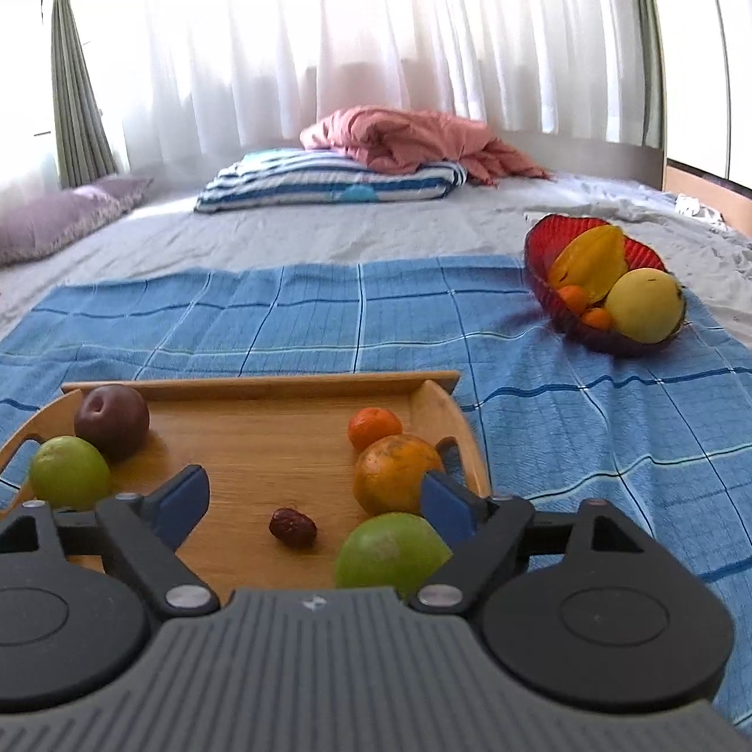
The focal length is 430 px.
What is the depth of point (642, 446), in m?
0.25
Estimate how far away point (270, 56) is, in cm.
127.9
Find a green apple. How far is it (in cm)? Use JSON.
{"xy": [68, 474], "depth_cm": 24.6}
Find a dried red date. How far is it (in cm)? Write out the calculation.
Location: (290, 526)
Endpoints: (271, 517), (314, 540)
Apparent span = sqrt((314 - 271)**2 + (540 - 517)**2) = 49 px
Actual span ~ 2.9 cm
Distance from the camera = focal length * actual span / apparent span = 430 * 2.9 / 49 = 25.4 cm
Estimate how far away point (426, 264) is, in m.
0.56
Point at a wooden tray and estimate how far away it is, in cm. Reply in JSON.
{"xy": [271, 445], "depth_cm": 31.9}
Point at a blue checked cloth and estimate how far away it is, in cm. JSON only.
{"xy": [675, 434], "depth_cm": 26.8}
